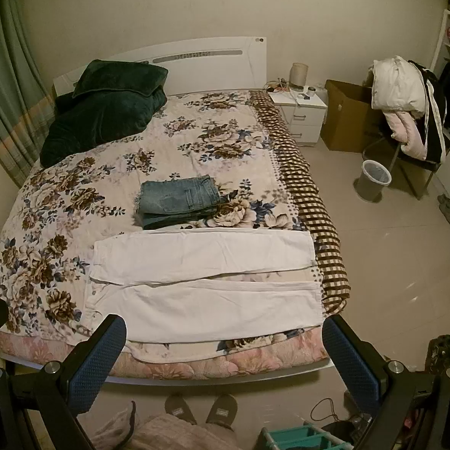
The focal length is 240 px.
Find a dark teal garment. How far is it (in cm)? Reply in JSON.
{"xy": [178, 200], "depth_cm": 58.0}
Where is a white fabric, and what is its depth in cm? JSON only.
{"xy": [146, 257], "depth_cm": 55.7}
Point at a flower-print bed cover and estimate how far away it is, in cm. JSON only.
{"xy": [233, 136], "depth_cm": 79.9}
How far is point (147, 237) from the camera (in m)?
0.584
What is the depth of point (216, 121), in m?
0.865
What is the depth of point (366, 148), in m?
1.202
